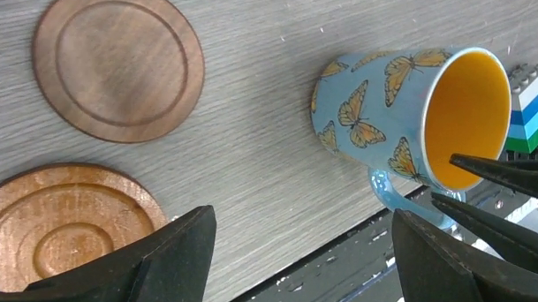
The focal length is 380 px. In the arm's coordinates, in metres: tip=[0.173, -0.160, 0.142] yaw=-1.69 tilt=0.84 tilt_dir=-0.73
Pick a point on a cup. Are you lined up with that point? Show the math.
Cup: at (412, 107)
Where the gripper would land if it went straight down: (198, 158)
Offset right in the picture ≈ 0.086 m
Offset up in the picture ≈ 0.037 m
Picture right, in the arm's axes = (cos(yaw), sin(yaw)) = (cos(-1.69), sin(-1.69)) = (-0.119, -0.993)
Picture up, in the arm's axes = (-sin(yaw), cos(yaw)) = (0.993, -0.119)
Move = offset right × picture right + offset up × picture up = 0.086 × (-0.119, -0.993) + 0.037 × (0.993, -0.119) = (0.027, -0.090) m
Goal = tip + move = (0.173, -0.160) + (0.027, -0.090) = (0.200, -0.250) m
Length of the move = √(0.027² + (-0.090)²) = 0.094 m
Lined up (within 0.02 m)? 0.094 ≥ 0.02, so no
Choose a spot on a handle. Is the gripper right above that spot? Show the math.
Handle: at (390, 198)
Where the gripper would land if it went straight down: (198, 158)
Offset right in the picture ≈ 0.136 m
Offset up in the picture ≈ -0.039 m
Picture right, in the arm's axes = (cos(yaw), sin(yaw)) = (cos(-1.69), sin(-1.69)) = (-0.119, -0.993)
Picture up, in the arm's axes = (-sin(yaw), cos(yaw)) = (0.993, -0.119)
Move = offset right × picture right + offset up × picture up = 0.136 × (-0.119, -0.993) + (-0.039) × (0.993, -0.119) = (-0.055, -0.130) m
Goal = tip + move = (0.173, -0.160) + (-0.055, -0.130) = (0.118, -0.290) m
Length of the move = √((-0.055)² + (-0.130)²) = 0.141 m
Lined up (within 0.02 m)? 0.141 ≥ 0.02, so no
